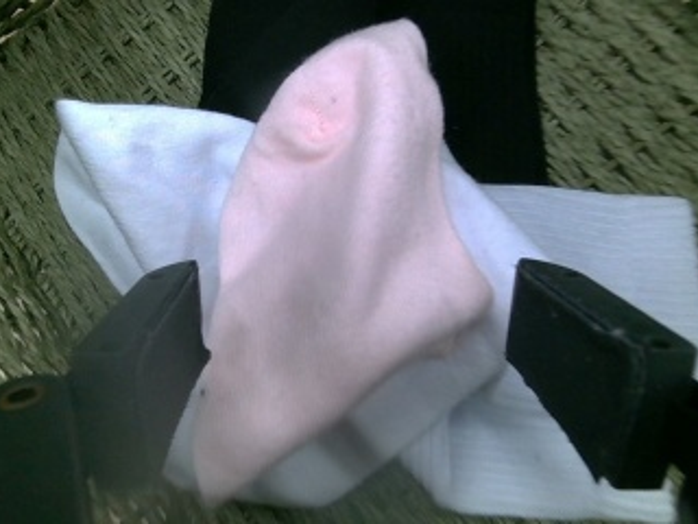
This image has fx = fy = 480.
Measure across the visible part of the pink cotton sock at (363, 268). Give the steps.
True size ≈ 7.1 cm
Edge pixels: (220, 250), (486, 284)
Apparent size = √((486 − 220)² + (284 − 250)²) = 268 px
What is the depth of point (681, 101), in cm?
15.8
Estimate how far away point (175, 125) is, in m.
0.15
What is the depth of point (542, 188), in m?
0.15
